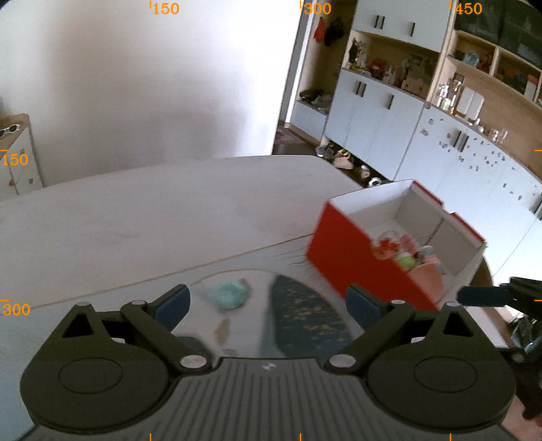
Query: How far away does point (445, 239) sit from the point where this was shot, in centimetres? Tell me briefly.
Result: Estimated at 42.5cm.
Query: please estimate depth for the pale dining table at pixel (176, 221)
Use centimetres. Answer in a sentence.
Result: The pale dining table at pixel (176, 221) sits about 38.8cm away.
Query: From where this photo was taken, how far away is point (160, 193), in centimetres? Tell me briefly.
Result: About 43.0cm from the camera.
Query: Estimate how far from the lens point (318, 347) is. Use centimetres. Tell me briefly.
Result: Looks like 27.2cm.
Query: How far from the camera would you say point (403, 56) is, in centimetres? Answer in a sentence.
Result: I'd estimate 175.9cm.
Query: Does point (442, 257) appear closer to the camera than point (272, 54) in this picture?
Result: Yep.
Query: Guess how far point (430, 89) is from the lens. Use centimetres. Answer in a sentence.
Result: It's about 145.1cm away.
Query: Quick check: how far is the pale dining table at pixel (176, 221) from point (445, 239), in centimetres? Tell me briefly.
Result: Roughly 50.9cm.
